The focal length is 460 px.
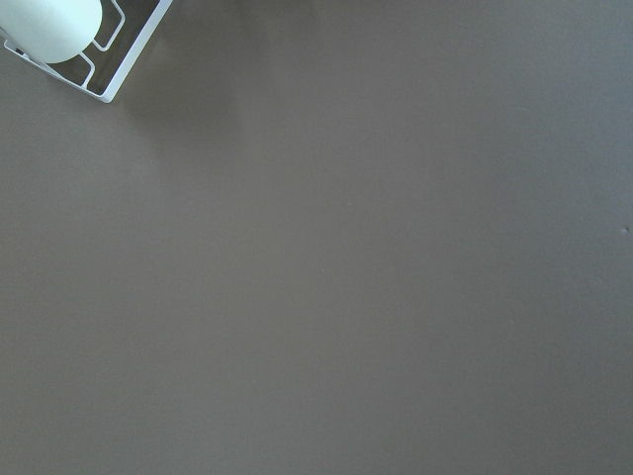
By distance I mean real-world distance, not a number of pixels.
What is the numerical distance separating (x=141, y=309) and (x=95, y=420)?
0.349ft

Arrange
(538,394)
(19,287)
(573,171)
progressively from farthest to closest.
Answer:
1. (19,287)
2. (573,171)
3. (538,394)

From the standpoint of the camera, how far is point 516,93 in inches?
16.51

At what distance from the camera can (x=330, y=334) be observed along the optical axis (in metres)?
0.404

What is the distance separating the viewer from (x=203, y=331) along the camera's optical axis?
417mm

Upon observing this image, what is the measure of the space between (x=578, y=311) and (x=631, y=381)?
68 millimetres

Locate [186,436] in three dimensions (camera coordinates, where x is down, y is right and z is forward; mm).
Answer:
(173, -114, 403)

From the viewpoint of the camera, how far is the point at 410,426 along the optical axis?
385mm

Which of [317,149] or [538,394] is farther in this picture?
[317,149]

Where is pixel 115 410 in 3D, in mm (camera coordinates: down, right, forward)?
(153, -182, 414)

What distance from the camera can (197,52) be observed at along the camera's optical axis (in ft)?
1.514

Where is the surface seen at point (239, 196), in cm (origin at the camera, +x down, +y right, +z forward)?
(-4.1, -7.3, 43.3)

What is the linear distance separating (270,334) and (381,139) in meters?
0.205

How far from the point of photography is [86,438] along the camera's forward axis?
413 mm

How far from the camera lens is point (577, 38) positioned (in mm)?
421

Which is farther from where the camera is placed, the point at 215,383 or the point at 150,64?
the point at 150,64

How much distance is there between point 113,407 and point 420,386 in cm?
27.4

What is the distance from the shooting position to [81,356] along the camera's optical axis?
1.395 feet

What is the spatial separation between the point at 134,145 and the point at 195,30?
0.133 metres

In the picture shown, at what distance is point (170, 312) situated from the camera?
42.2 centimetres

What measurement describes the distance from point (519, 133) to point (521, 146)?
0.043 feet

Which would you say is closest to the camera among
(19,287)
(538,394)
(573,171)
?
(538,394)

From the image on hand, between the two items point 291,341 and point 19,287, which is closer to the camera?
point 291,341
